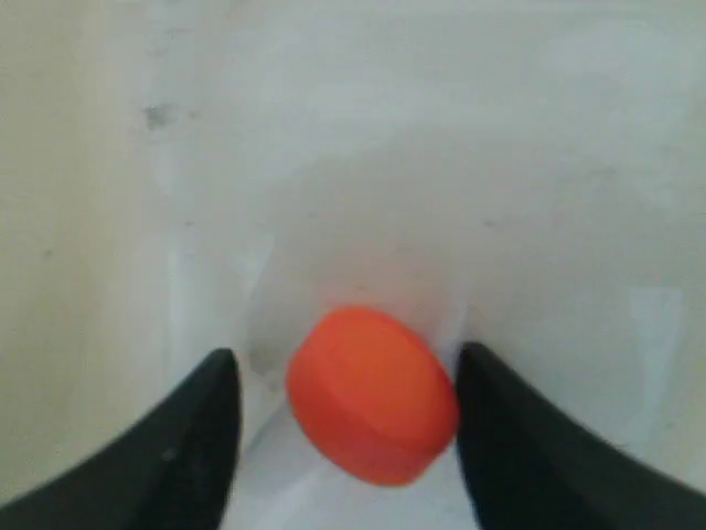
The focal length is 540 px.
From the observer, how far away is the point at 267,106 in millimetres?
104

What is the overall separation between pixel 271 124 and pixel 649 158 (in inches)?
2.64

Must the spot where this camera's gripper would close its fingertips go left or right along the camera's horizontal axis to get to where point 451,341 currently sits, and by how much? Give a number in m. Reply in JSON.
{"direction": "right", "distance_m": 0.021}

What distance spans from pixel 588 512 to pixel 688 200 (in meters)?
0.06

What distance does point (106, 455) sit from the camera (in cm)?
7.5

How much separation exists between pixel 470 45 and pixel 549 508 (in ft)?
0.23

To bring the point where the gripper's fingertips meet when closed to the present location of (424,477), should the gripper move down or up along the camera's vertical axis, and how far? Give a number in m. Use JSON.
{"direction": "down", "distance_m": 0.021}

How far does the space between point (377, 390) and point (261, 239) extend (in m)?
0.04

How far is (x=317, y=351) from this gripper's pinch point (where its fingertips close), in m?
0.02

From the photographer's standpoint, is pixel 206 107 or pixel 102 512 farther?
pixel 206 107

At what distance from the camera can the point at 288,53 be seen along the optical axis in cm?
10.0

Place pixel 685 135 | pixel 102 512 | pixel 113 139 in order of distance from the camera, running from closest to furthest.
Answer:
pixel 102 512 < pixel 685 135 < pixel 113 139

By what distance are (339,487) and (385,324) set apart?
0.154 feet

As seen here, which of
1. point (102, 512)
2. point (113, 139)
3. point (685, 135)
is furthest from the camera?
point (113, 139)

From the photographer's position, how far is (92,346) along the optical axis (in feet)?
0.41

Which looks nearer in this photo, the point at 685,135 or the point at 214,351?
the point at 685,135

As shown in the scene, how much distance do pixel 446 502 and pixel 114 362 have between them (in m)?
0.08

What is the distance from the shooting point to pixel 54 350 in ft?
0.40

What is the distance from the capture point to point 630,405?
4.22 inches

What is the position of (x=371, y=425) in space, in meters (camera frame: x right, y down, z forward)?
(0.004, 0.031, 0.093)

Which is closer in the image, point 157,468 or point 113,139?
point 157,468

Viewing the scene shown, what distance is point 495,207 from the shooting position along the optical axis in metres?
0.10

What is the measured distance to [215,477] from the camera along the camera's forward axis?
0.326ft

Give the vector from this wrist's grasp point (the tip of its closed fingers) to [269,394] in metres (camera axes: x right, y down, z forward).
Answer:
(-0.018, 0.003, 0.004)

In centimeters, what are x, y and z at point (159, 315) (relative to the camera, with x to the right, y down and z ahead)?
(-4.3, 1.7, 12.3)

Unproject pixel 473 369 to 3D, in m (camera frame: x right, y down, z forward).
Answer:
(0.024, 0.025, 0.106)

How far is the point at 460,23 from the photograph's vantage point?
0.09 m
